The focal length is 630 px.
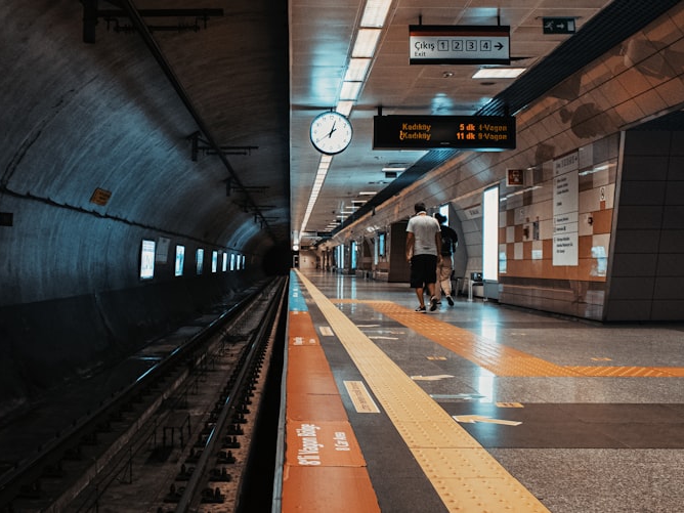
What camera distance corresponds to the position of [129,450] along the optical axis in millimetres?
4887

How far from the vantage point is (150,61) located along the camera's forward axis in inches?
266

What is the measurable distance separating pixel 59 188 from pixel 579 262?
8.37m

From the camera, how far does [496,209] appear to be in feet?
51.6

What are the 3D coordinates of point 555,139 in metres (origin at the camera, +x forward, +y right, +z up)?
(11.69, 3.78, 2.08)

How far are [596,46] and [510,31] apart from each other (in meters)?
1.78

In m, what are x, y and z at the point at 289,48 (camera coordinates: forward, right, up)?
(8.23, -0.70, 2.72)

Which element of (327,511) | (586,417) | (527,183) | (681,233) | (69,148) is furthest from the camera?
(527,183)

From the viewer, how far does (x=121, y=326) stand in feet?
33.4

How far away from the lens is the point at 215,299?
873 inches

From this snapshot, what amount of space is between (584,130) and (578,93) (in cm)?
68

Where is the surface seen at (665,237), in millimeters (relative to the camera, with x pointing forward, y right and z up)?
(10347, 4986, 303)

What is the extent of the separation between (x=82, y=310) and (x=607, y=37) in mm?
8051

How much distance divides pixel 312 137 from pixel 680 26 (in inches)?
227

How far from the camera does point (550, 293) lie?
12.2 metres

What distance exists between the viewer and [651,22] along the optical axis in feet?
25.9

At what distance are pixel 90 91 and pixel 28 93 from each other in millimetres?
1005

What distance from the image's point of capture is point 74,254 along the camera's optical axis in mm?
8572

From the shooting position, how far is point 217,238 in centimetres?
2315

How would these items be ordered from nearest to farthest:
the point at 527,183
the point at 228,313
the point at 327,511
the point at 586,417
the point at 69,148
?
1. the point at 327,511
2. the point at 586,417
3. the point at 69,148
4. the point at 527,183
5. the point at 228,313

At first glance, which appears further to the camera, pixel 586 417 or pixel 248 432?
pixel 248 432

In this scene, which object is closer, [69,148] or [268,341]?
[69,148]

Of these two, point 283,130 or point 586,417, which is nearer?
point 586,417
